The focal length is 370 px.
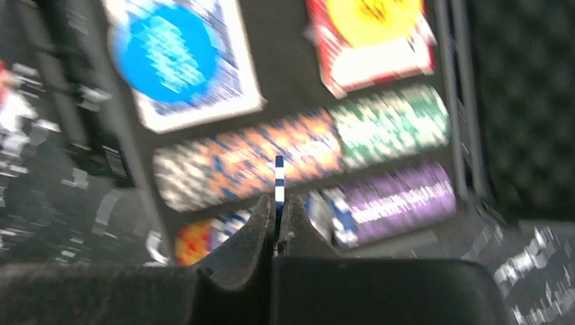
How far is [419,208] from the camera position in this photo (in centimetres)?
23.4

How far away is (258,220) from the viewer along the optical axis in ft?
0.37

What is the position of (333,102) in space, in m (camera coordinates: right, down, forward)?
(0.028, -0.037, 0.227)

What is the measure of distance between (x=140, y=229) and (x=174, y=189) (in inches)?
3.83

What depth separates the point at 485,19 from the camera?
225 millimetres

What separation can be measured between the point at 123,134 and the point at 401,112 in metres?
0.17

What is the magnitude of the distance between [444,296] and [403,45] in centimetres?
20.7

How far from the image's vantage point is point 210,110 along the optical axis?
0.713 ft

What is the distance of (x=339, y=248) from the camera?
23.9 centimetres

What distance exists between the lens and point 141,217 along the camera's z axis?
29.0cm

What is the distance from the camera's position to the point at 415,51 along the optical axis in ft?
0.71

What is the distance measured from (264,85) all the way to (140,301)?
197 mm

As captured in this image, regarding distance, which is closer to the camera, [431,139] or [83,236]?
[431,139]

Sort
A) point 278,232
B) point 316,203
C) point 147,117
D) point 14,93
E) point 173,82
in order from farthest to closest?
point 14,93
point 316,203
point 147,117
point 173,82
point 278,232

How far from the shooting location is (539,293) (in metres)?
0.34

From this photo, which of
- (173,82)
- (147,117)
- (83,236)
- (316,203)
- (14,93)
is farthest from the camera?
(83,236)

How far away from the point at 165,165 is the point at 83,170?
7.7 centimetres

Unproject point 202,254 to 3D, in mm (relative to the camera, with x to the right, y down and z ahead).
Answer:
(-54, 59, 237)

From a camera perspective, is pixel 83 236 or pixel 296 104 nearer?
pixel 296 104

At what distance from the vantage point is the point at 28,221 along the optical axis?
283mm

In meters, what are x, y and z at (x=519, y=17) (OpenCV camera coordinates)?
(0.141, -0.089, 0.218)

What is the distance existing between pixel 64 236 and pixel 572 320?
474 millimetres

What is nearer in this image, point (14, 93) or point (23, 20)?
point (23, 20)
